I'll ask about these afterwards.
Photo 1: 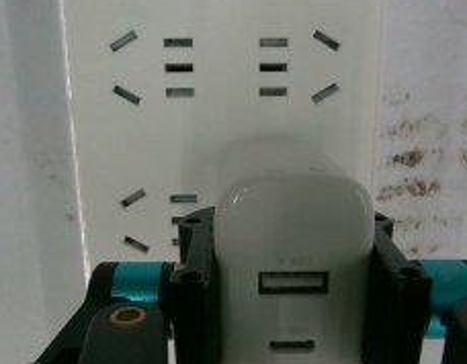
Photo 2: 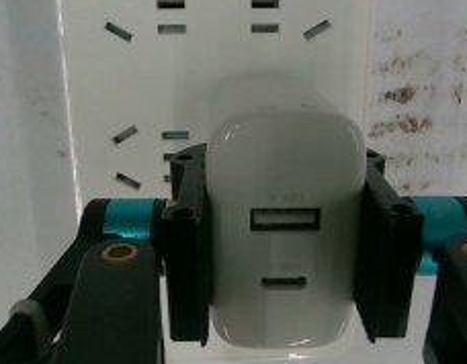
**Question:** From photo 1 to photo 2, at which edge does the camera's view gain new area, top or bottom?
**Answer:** bottom

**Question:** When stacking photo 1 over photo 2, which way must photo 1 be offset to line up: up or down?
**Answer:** up

